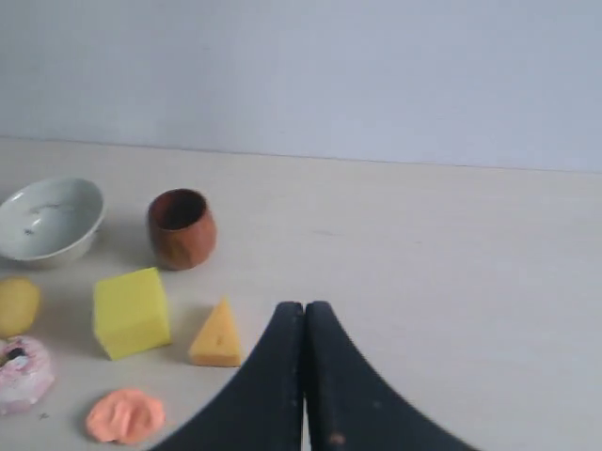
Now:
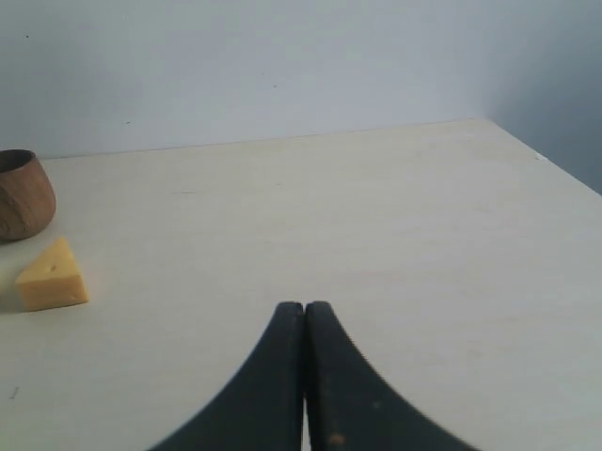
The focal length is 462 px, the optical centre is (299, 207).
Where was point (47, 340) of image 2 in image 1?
hidden
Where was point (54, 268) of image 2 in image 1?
[219, 341]
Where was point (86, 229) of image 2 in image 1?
[238, 268]
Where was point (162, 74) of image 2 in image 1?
[322, 103]
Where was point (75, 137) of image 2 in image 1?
[230, 141]
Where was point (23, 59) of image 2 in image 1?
[197, 74]
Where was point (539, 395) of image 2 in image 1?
out of view
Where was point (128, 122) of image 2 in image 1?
[280, 136]
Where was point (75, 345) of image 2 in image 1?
hidden
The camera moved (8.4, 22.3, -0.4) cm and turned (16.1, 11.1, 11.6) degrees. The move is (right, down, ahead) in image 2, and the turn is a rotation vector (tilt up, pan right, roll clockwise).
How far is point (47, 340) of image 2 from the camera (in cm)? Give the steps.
In image 1: hidden, so can't triangulate
Estimated depth ≈ 36.2 cm
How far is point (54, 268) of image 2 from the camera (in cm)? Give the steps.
In image 1: (219, 341)
Lens distortion: small
With the camera's turn undone = (219, 341) rotated by (-16.1, -11.1, -11.6) degrees = (153, 538)
Disparity in y = 538 − 268 = 270 px
Pixels from centre = 538 − 207 = 331 px
Depth = (focal length × move down − pixels from centre × move ahead) / disparity = (462 × 22.3 − 331 × (-0.4)) / 270 = (10302.6 − (-132.4)) / 270 = 10435 / 270 = 38.6 cm
